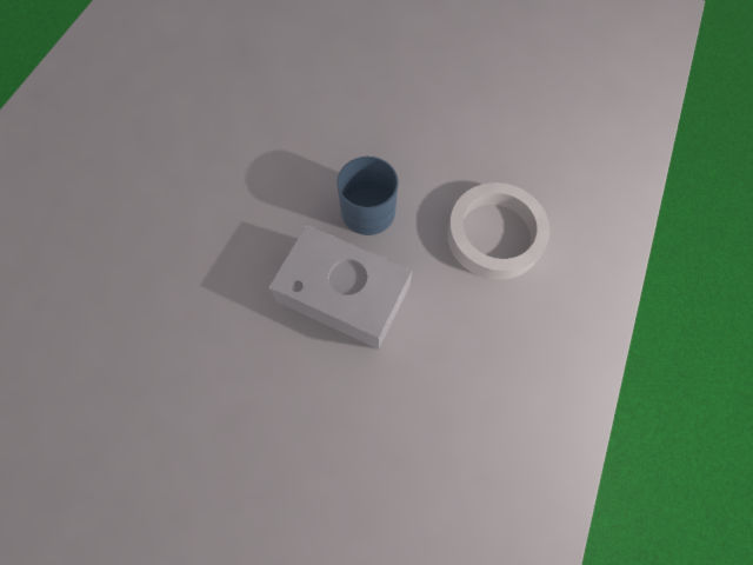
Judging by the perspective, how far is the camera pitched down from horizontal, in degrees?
69°.
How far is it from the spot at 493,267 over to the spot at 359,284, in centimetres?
13.5 centimetres.
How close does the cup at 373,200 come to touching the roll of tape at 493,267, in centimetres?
5.8 centimetres.
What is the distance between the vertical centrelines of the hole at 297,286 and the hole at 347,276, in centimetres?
4.8 centimetres.
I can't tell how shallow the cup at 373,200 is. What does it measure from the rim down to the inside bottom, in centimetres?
5.5 centimetres.
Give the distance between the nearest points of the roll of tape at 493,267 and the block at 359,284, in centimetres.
5.8 centimetres.
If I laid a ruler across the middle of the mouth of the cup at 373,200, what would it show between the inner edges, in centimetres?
5.7 centimetres.
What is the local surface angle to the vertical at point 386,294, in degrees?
90°.
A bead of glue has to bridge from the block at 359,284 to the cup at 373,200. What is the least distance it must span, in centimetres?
3.1 centimetres.
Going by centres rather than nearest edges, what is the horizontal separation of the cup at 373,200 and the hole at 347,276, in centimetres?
9.6 centimetres.
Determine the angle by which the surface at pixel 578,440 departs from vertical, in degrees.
90°.
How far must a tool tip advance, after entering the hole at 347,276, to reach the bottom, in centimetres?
0.7 centimetres.
